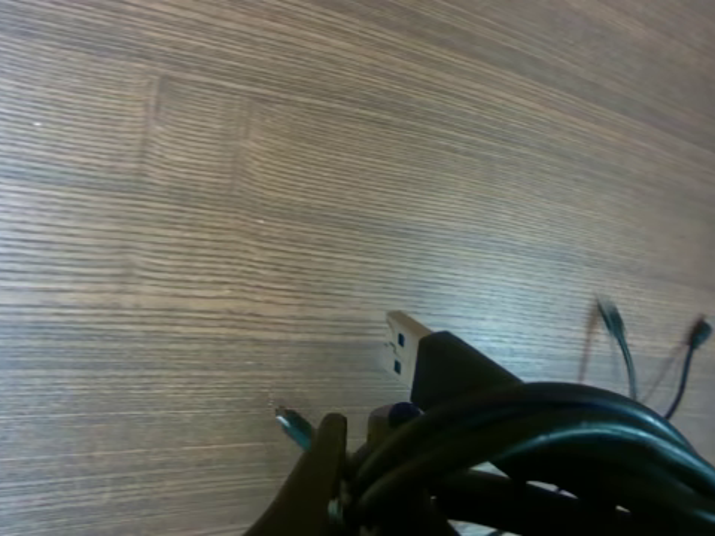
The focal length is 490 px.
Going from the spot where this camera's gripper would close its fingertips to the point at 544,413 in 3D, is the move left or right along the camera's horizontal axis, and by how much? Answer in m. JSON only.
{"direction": "right", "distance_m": 0.031}

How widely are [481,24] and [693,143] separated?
19.1cm

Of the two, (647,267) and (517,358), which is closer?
(517,358)

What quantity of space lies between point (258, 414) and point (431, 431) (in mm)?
143

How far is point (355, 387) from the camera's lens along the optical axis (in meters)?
0.226

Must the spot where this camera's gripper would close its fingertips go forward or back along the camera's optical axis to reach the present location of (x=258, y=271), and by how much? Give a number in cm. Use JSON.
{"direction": "forward", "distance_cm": 11.2}

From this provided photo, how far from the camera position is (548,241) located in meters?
0.277

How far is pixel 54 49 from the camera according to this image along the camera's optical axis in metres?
0.176

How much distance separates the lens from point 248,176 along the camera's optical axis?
20.5 cm

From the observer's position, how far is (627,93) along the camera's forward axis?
1.003 feet

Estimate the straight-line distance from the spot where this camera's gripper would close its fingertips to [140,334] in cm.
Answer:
12.5

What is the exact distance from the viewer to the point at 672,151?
32.5 cm

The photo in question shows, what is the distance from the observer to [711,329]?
0.343 meters

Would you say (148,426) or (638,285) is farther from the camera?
(638,285)

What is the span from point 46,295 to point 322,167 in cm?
12.0

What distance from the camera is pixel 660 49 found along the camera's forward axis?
1.049ft

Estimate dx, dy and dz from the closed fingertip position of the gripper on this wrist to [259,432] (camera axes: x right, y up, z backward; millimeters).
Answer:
(-41, -37, -112)

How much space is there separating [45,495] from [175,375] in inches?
2.35

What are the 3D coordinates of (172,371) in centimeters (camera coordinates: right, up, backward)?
(-7.4, -4.1, -19.2)

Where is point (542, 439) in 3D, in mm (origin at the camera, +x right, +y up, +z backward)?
(30, -28, -77)

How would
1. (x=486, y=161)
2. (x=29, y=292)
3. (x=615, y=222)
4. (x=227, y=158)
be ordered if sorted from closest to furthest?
1. (x=29, y=292)
2. (x=227, y=158)
3. (x=486, y=161)
4. (x=615, y=222)

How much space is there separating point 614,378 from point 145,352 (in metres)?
0.272

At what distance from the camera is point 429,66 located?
0.243 metres

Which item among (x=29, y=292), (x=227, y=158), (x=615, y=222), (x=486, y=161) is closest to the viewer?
(x=29, y=292)

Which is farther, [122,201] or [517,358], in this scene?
[517,358]

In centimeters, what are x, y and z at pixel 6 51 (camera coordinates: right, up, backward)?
(-12.4, 7.7, -17.0)

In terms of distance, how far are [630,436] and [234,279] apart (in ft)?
0.521
